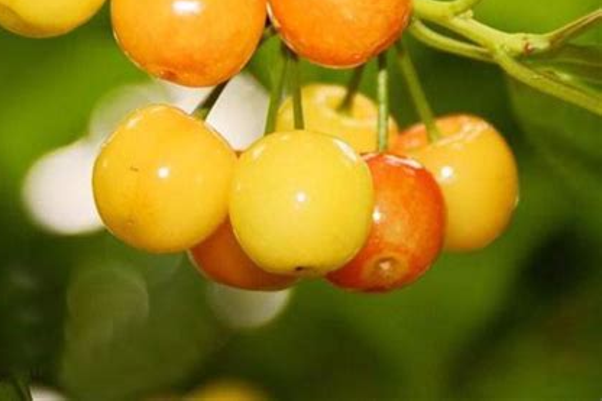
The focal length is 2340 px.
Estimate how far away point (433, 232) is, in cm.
32.4
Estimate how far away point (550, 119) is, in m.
0.387
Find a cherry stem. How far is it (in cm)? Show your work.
Pixel: (417, 91)
Opposite edges: (397, 42), (436, 141)
Size in pixels = sqrt((436 - 397)**2 + (141 - 42)**2) = 106 px
Real size ~ 1.5 cm
Distance = focal length * real size / size in pixels = 2340 * 1.5 / 106 = 33.1 cm
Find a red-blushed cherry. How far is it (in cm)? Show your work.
Pixel: (397, 228)
Opposite edges: (376, 291), (417, 164)
Size in pixels = sqrt((417 - 376)**2 + (291 - 164)**2) = 133 px
Real size ~ 1.8 cm
Distance = focal length * real size / size in pixels = 2340 * 1.8 / 133 = 31.7 cm
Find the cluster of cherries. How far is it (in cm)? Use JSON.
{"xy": [217, 32], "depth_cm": 30.2}
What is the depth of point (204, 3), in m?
0.301
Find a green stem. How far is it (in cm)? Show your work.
Pixel: (479, 29)
Opposite edges: (414, 6), (544, 51)
Size in pixels = sqrt((544 - 414)**2 + (51 - 6)**2) = 138 px
Real size ~ 1.9 cm
Distance = focal length * real size / size in pixels = 2340 * 1.9 / 138 = 32.2 cm
